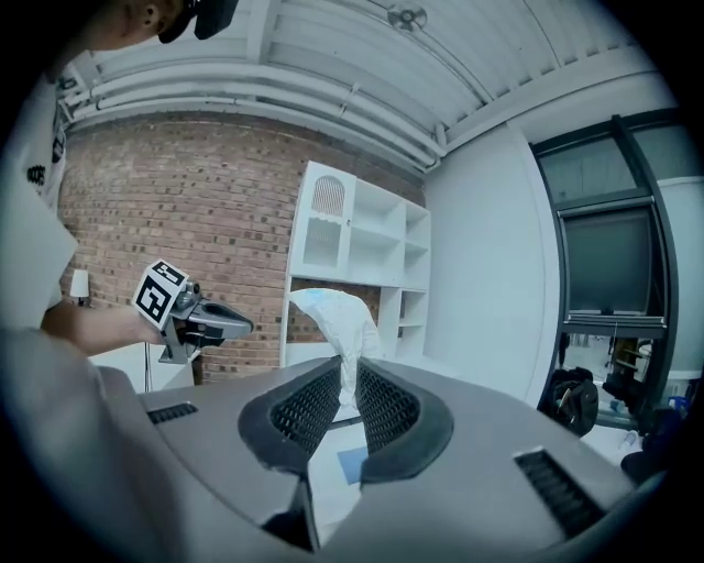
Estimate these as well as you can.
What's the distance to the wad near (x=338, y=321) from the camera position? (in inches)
About 4.5 inches from the camera.

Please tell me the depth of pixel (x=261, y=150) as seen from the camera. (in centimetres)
It's 98.0 centimetres away.

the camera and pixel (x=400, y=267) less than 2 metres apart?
Yes

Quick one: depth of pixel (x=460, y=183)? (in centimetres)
Pixel (x=460, y=183) sits about 127.4 centimetres away.

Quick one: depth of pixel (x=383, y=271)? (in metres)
It's about 1.259 metres away.

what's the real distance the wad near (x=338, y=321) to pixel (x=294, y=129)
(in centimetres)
169.5 centimetres or so.

